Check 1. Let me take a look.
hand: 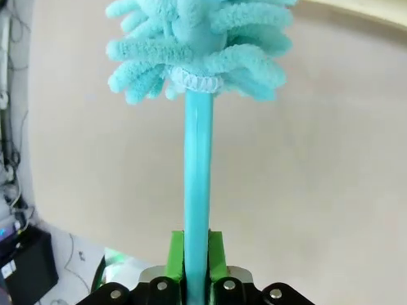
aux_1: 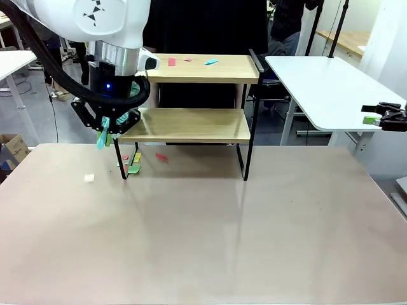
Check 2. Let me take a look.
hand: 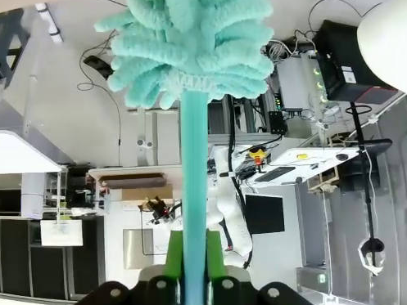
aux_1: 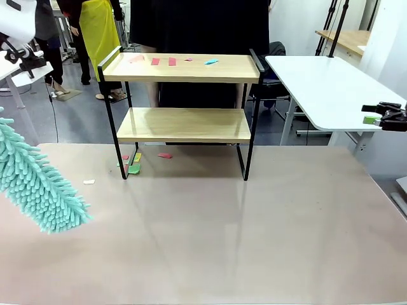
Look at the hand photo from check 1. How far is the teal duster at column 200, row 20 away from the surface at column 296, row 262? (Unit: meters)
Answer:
0.39
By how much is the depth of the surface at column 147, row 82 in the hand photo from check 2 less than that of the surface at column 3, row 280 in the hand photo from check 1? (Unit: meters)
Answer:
1.32
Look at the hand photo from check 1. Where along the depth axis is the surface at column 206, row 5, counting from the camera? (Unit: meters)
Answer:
0.10
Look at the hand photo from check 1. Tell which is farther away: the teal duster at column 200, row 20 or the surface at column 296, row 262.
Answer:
surface at column 296, row 262
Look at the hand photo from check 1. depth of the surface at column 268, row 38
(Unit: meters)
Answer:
0.11
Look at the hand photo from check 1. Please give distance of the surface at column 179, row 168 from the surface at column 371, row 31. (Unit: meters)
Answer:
0.31
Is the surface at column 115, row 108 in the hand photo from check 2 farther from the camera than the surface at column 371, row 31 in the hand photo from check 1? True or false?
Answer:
true
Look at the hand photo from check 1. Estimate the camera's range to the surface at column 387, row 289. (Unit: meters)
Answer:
0.37
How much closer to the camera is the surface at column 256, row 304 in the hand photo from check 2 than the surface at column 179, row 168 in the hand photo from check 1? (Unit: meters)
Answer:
0.32
